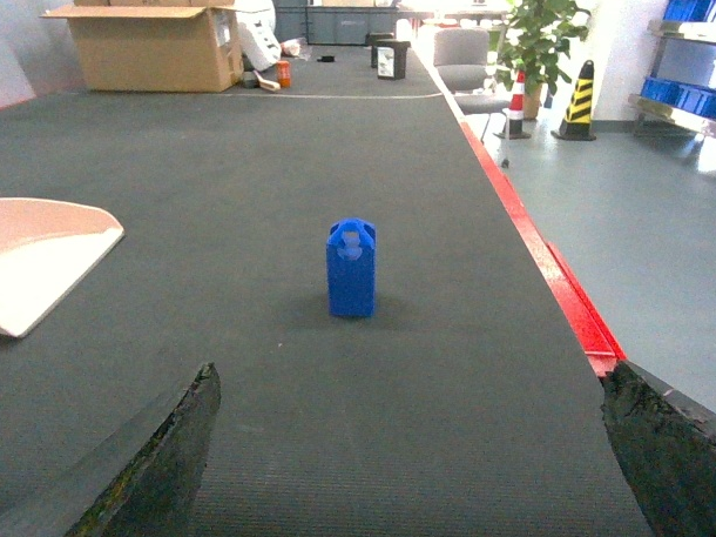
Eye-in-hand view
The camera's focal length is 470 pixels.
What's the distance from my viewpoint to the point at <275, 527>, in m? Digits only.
0.30
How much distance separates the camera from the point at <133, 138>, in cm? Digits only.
110
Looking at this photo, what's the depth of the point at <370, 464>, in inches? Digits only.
13
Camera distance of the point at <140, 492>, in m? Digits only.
0.07
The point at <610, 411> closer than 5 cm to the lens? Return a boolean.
False
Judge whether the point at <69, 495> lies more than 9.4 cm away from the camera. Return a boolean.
False
